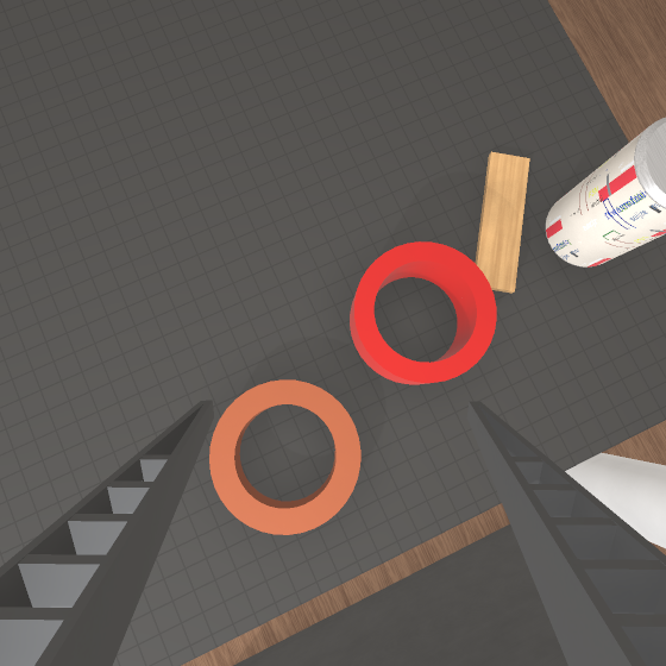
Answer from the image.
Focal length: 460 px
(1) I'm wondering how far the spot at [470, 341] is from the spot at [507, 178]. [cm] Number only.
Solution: 16.1
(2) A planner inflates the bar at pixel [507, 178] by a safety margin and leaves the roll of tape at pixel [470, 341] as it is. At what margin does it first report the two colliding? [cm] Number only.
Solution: 0.7
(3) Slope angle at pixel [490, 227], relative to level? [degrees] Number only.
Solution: 0
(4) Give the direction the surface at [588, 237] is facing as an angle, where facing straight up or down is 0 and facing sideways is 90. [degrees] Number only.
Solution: 90
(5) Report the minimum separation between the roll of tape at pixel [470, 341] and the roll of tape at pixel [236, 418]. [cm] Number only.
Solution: 3.9
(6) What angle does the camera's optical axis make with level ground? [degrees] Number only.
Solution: 82
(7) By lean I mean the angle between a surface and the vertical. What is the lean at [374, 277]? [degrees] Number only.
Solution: 89
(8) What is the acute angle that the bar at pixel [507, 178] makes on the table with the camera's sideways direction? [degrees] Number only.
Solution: 81
